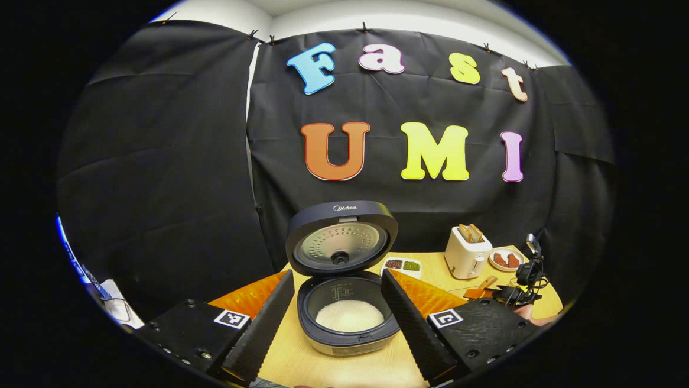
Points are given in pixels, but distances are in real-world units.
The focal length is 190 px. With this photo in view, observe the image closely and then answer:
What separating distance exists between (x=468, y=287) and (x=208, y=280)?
1.046 meters

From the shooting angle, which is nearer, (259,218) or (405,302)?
(405,302)

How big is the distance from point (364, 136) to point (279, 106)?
0.456 metres

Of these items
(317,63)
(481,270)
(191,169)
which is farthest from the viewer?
(317,63)

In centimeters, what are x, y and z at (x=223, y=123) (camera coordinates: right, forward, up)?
(-53.7, 65.6, 35.2)

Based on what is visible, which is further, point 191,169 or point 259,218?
point 259,218

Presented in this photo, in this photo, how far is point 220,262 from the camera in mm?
668

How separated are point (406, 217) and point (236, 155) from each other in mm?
848

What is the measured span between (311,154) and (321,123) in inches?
6.86

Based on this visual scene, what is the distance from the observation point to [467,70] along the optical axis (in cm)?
60.9

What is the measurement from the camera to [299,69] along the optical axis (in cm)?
74.5

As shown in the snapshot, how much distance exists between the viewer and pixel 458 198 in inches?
30.29

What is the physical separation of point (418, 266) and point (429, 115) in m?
0.739

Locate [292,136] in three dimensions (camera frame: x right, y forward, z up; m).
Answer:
(-0.249, 0.835, 0.311)

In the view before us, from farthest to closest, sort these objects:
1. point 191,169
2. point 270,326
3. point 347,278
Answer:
point 191,169 → point 347,278 → point 270,326

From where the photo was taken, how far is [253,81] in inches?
29.35

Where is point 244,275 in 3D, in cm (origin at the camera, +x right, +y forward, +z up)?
(-51.3, 79.0, -47.8)

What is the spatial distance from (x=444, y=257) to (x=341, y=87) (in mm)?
986

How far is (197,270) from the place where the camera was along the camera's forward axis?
1.807ft

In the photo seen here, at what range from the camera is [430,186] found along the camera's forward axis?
2.592ft

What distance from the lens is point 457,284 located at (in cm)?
49.8

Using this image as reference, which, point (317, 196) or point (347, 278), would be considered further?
point (317, 196)

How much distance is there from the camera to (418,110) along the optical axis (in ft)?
2.428
